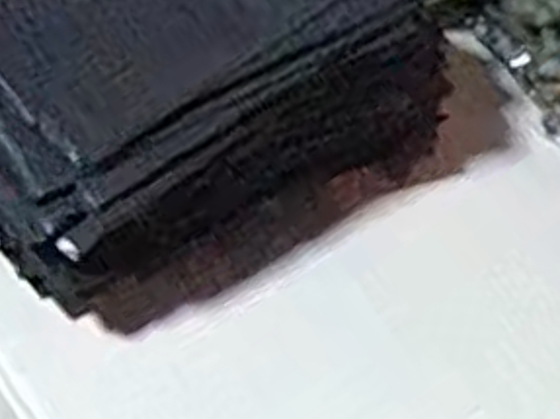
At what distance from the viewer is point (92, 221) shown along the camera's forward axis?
20.16 inches

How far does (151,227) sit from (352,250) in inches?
4.77

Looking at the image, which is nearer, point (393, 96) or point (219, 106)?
point (219, 106)

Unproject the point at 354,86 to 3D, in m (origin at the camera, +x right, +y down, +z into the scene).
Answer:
(0.036, -0.061, 0.582)

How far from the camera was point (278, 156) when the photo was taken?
568 mm

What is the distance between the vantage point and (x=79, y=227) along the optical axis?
1.675ft

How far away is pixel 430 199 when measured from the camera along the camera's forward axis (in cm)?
62.1

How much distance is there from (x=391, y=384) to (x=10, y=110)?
243 mm

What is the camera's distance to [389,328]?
622 mm

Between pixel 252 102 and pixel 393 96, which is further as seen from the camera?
pixel 393 96

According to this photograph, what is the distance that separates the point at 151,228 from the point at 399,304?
15.1 centimetres

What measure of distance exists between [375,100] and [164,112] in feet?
0.39

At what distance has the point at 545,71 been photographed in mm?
684

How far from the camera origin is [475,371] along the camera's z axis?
62.7 cm

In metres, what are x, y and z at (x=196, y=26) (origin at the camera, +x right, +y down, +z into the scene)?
(-0.041, -0.090, 0.570)

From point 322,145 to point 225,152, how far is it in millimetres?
66

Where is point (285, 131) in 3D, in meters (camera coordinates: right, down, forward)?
(0.002, -0.037, 0.563)

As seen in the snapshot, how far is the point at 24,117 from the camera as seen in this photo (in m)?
0.54

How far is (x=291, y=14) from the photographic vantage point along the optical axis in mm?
583

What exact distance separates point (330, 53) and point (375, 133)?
63 millimetres
